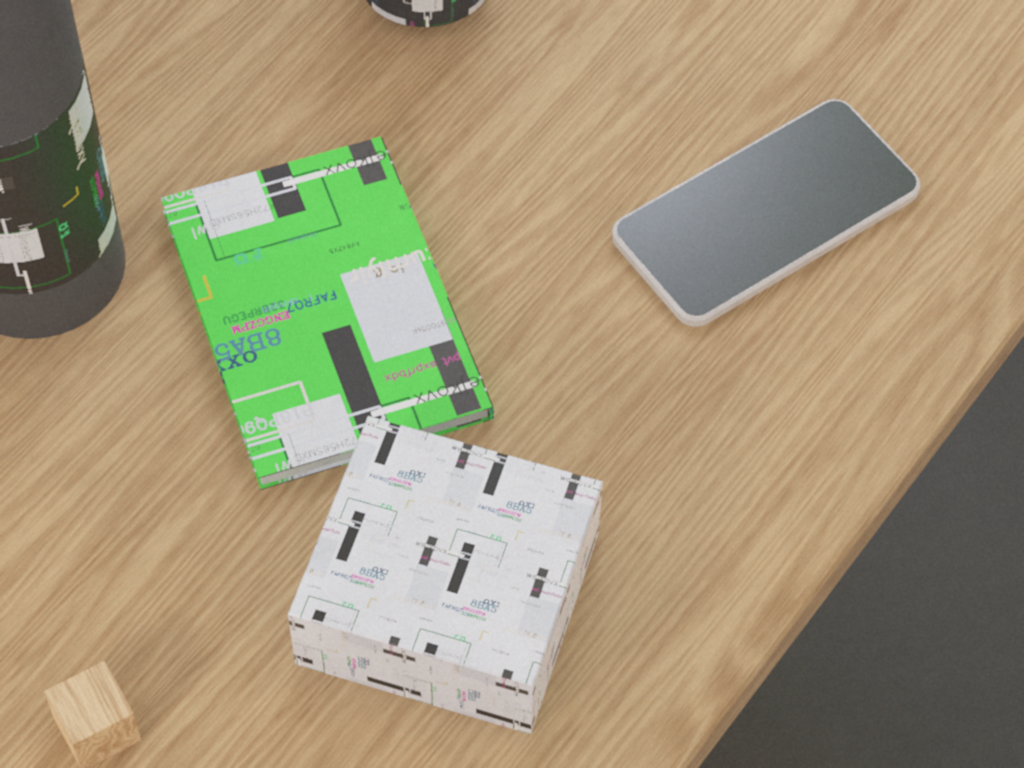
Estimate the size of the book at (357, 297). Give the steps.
True size ≈ 11.7 cm
Opposite edges: (212, 348), (436, 270)
Apparent size = √((436 − 212)² + (348 − 270)²) = 237 px
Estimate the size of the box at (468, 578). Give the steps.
True size ≈ 11.8 cm
Opposite edges: (320, 534), (572, 609)
Apparent size = √((572 − 320)² + (609 − 534)²) = 263 px
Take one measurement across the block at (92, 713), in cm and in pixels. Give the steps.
True size ≈ 4.0 cm
Opposite edges: (73, 676), (113, 754)
Apparent size = √((113 − 73)² + (754 − 676)²) = 88 px
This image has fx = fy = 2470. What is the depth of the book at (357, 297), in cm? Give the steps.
Distance from the camera = focal length × true size ÷ apparent size = 2470 × 11.7 ÷ 237 = 121.9 cm
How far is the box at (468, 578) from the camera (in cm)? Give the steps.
Distance from the camera = focal length × true size ÷ apparent size = 2470 × 11.8 ÷ 263 = 110.8 cm
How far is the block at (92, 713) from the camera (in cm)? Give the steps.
Distance from the camera = focal length × true size ÷ apparent size = 2470 × 4.0 ÷ 88 = 112.3 cm
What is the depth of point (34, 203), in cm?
112.7
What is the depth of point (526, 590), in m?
1.089
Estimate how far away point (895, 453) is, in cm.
118.8
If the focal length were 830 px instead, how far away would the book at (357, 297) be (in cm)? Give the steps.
Distance from the camera = focal length × true size ÷ apparent size = 830 × 11.7 ÷ 237 = 41.0 cm
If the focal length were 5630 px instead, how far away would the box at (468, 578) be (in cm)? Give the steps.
Distance from the camera = focal length × true size ÷ apparent size = 5630 × 11.8 ÷ 263 = 252.6 cm
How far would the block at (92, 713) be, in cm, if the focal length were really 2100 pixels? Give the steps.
Distance from the camera = focal length × true size ÷ apparent size = 2100 × 4.0 ÷ 88 = 95.5 cm
